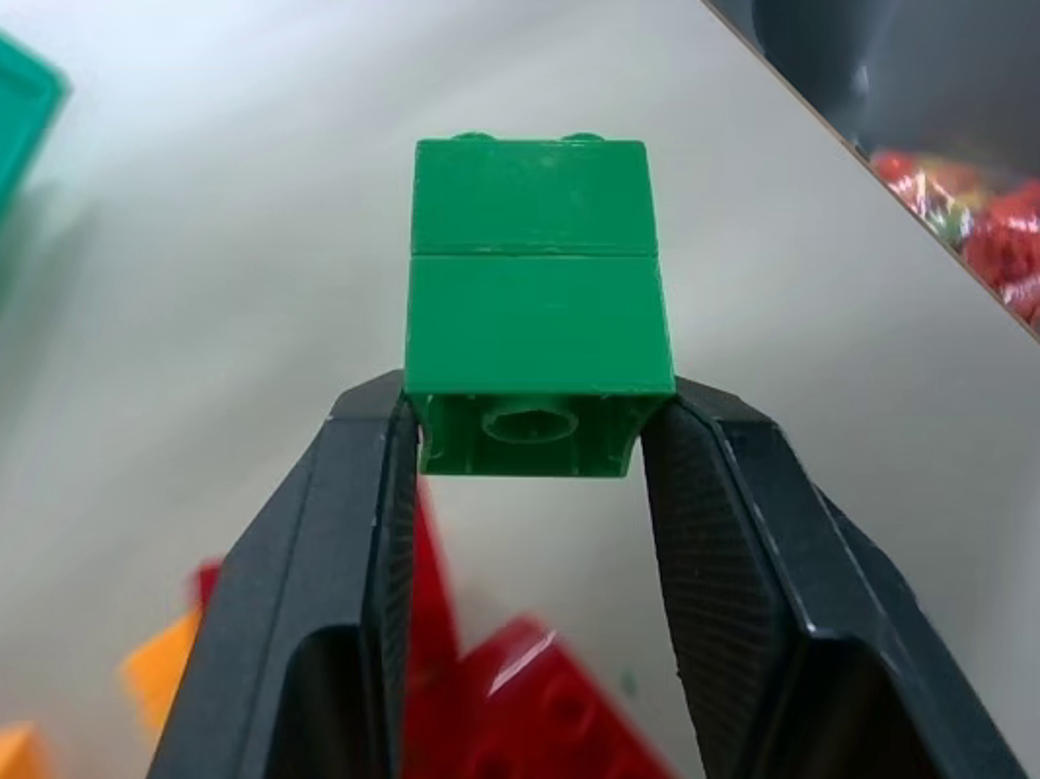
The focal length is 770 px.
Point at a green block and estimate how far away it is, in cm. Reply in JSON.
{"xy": [534, 296], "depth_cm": 9.0}
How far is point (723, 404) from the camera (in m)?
0.085
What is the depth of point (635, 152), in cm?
10.1
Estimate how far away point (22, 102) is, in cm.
27.4
